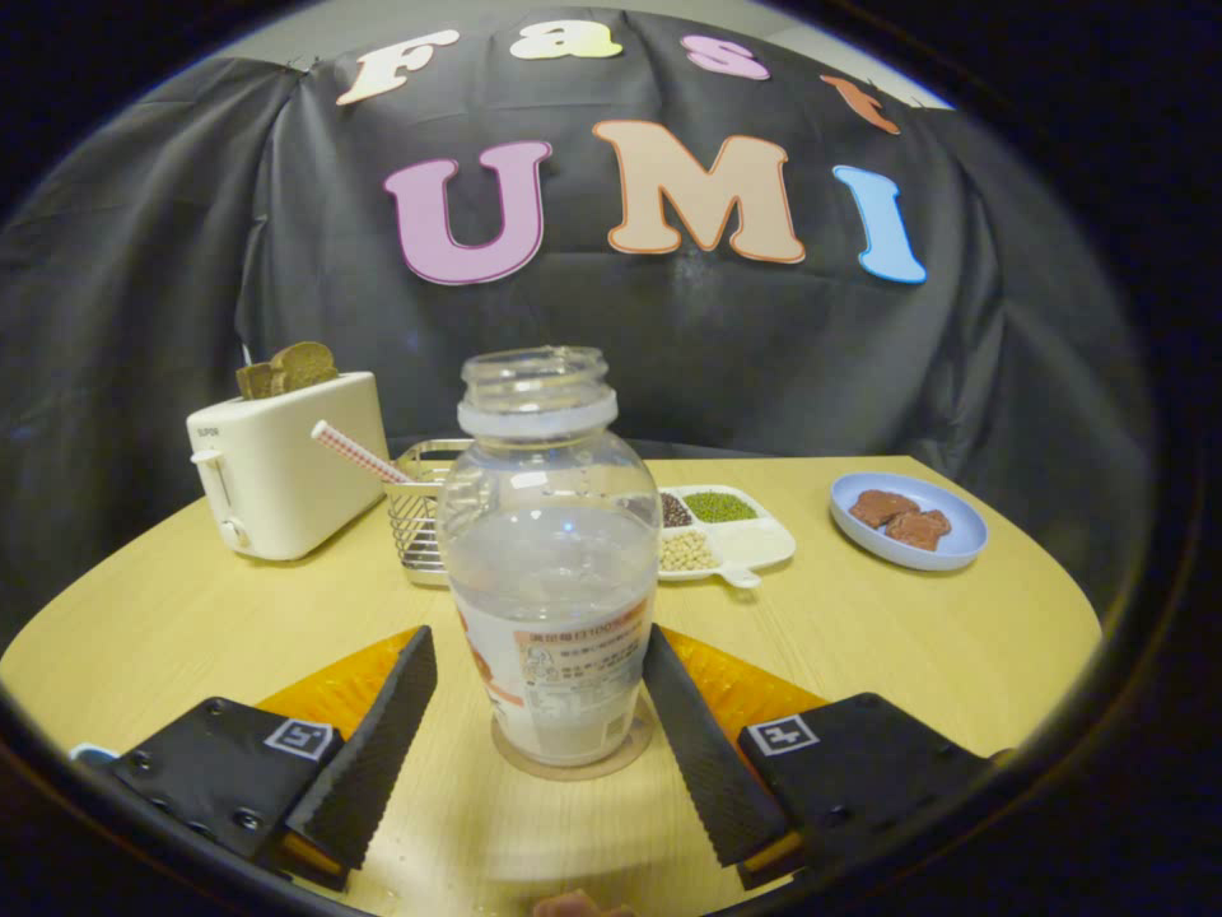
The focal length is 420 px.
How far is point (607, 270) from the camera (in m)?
0.560
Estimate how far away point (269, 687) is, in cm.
18.2
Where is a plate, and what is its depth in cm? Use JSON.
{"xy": [751, 543], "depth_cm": 32.2}
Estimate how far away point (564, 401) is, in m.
0.090
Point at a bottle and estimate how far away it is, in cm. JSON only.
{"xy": [547, 498], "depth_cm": 9.3}
